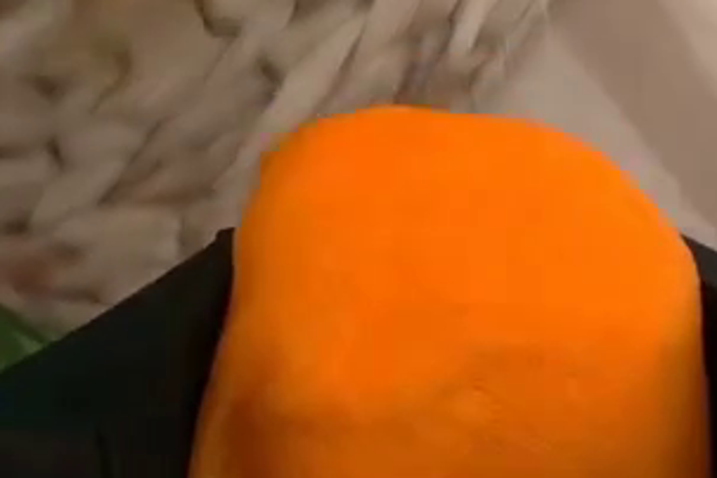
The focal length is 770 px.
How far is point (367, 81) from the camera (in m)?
0.181
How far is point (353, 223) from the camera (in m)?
0.084
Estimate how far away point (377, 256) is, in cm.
8.1
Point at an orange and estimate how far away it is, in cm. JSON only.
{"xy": [453, 403], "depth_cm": 7.2}
